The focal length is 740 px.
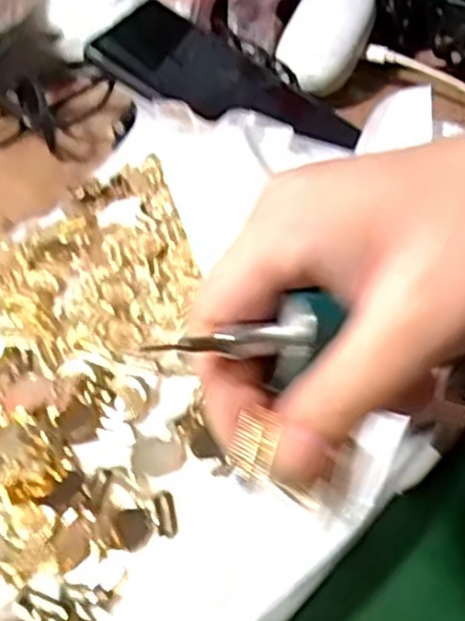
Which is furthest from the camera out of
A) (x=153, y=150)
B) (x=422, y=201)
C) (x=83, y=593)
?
(x=153, y=150)

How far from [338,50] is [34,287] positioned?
0.262 metres

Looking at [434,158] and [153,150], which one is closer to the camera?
[434,158]

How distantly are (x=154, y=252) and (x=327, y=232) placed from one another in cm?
22.8

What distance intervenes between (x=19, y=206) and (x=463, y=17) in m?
0.360

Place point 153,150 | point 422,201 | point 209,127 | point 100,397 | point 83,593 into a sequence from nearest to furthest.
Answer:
point 422,201 → point 83,593 → point 100,397 → point 209,127 → point 153,150

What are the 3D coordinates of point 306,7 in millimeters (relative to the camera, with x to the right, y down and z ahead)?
(52, -209, 513)

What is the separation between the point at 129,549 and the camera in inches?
10.96

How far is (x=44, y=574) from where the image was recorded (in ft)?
0.889

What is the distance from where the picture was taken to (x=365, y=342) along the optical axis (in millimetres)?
171

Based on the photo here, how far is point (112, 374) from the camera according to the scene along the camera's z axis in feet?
1.086

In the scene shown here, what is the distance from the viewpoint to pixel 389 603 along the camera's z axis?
27.6cm

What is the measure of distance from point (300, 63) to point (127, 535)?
33.6 cm

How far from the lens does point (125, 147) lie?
469mm

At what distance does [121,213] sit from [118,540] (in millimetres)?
198

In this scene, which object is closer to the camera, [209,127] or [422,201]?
[422,201]

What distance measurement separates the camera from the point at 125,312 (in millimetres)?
360

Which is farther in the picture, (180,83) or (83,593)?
(180,83)

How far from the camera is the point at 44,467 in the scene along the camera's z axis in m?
0.300

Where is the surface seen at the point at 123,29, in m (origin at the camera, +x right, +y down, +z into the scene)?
(-0.065, -0.171, 0.459)

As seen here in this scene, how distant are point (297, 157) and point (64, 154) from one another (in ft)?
0.599

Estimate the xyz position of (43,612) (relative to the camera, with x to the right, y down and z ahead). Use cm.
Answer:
(-6.6, 10.5, 26.1)

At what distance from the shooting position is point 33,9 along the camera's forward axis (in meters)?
0.520
